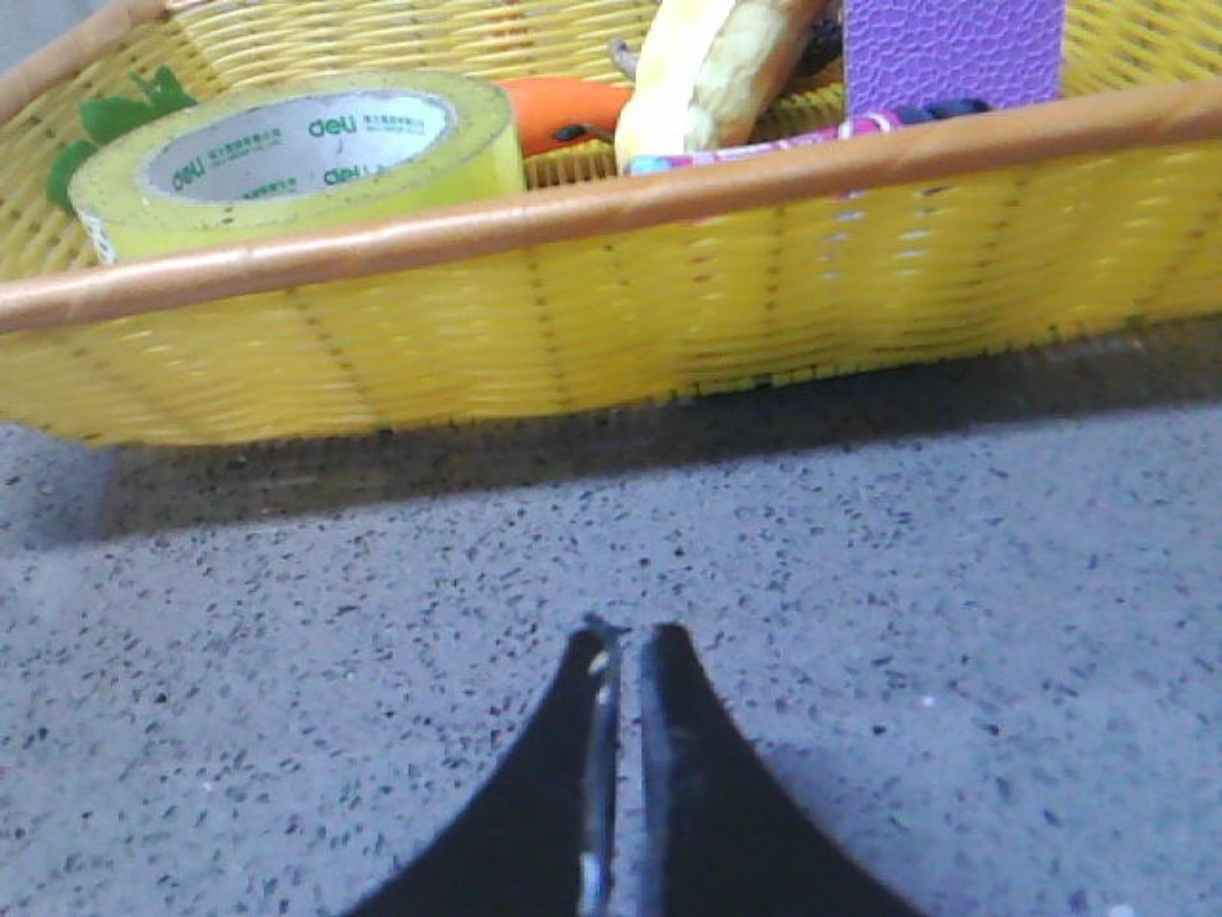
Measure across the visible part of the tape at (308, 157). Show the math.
Real size ≈ 11.0 cm
Edge pixels: (67, 196), (517, 120)
Apparent size = sqrt((517 - 67)^2 + (196 - 120)^2) = 456 px
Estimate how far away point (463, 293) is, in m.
0.175
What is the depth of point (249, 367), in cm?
19.3
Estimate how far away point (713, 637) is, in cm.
17.4
